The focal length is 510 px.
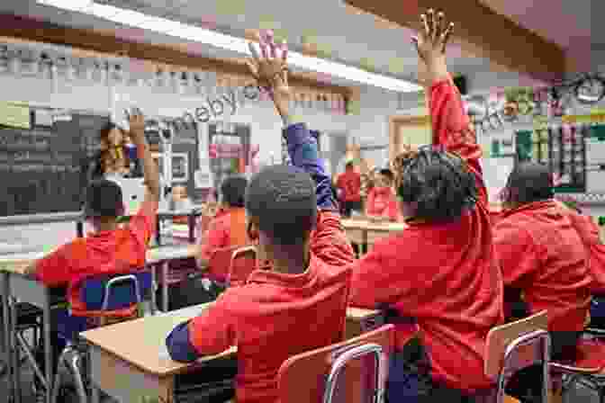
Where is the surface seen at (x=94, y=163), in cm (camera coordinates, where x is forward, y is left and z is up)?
(528, 216, 40)

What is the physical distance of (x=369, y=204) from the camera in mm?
6207

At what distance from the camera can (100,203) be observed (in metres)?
2.30

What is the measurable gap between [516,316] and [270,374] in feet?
3.82

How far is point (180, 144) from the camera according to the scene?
6.21 m

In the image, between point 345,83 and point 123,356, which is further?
point 345,83

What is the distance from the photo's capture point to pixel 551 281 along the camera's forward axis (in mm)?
1786

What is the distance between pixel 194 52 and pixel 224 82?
61 centimetres

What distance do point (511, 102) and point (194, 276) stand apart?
5.26 meters

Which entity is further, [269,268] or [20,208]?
[20,208]

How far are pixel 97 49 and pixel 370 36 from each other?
2.96 metres

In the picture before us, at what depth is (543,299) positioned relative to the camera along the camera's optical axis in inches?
71.5

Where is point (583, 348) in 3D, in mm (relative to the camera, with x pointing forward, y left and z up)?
(2014, -1116, -584)

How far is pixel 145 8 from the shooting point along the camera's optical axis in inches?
132

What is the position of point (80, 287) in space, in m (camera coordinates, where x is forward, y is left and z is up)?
(2.23, 0.97, -0.38)

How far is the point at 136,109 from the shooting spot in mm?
2531

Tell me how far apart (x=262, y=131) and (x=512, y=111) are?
3.44 meters

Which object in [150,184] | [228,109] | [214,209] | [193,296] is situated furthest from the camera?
[228,109]

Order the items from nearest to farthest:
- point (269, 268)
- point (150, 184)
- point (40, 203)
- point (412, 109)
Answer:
point (269, 268) < point (150, 184) < point (40, 203) < point (412, 109)

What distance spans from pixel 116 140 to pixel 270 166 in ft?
15.2

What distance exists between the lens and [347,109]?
8891 millimetres

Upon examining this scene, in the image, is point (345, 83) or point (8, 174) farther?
point (345, 83)

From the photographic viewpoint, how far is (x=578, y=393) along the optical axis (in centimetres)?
287
